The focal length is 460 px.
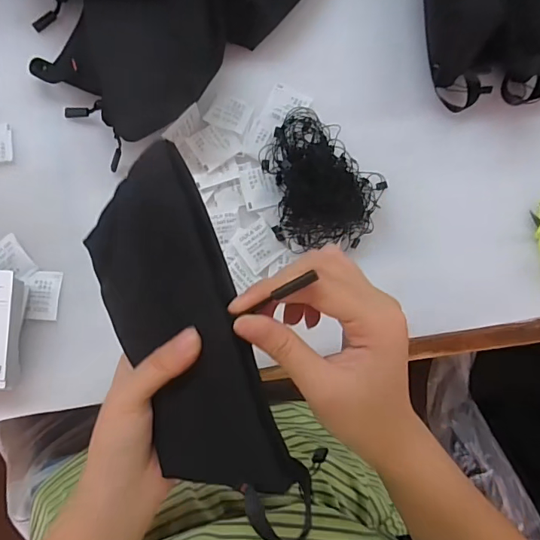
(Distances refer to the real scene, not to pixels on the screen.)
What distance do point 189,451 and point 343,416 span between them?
0.089 metres

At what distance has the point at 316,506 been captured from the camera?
35.9cm

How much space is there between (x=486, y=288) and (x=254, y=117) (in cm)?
27.6

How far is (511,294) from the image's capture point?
457 millimetres

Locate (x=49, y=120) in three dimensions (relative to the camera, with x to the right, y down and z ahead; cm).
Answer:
(-20.6, -13.9, 41.5)

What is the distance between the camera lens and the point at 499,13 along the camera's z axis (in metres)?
0.407

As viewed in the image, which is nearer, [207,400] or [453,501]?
[207,400]

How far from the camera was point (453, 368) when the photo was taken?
586mm

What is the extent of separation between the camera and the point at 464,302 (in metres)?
0.453

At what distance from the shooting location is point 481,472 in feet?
1.833

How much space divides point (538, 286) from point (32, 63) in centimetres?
52.1

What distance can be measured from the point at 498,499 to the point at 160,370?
510 mm

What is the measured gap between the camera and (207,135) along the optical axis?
427 millimetres

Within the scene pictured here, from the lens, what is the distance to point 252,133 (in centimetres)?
43.9

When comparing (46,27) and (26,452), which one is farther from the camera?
(26,452)

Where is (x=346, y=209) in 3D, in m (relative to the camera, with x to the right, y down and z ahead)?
(0.066, -0.054, 0.416)

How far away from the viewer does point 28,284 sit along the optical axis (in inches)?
15.42

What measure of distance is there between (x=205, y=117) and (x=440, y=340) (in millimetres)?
306

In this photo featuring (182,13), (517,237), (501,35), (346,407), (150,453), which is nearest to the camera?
(346,407)

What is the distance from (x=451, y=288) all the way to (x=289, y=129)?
0.715ft

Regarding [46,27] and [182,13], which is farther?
[46,27]

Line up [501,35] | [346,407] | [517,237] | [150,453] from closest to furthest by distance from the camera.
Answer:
[346,407], [150,453], [501,35], [517,237]

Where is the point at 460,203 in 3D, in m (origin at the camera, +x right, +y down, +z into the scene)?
(0.185, -0.065, 0.466)
